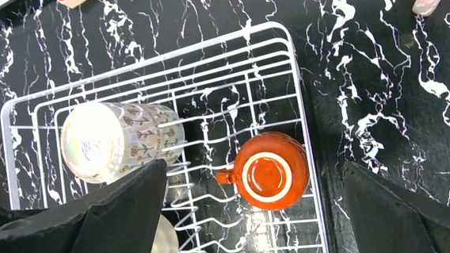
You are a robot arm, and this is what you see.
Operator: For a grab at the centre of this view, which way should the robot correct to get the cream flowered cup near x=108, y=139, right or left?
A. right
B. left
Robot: B
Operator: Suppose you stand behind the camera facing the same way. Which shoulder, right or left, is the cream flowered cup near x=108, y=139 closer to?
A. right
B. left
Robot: B
